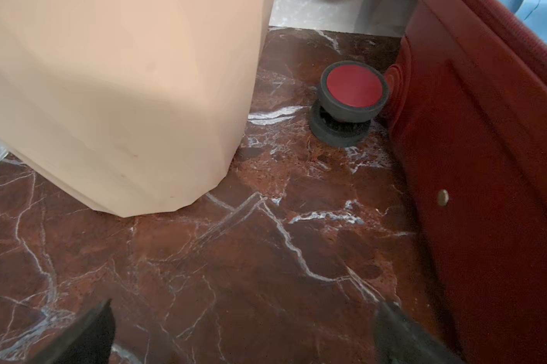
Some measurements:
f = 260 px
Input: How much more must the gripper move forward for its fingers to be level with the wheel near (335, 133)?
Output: About 16 cm.
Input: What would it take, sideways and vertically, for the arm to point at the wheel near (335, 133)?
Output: About 8 cm to the right and 1 cm up.
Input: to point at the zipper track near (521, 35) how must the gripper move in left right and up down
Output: Shift it 11 cm to the right and 9 cm up.
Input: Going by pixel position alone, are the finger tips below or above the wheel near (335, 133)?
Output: The finger tips appear below the wheel near (335, 133) in the frame.
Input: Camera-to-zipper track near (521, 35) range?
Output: Roughly 11 cm.
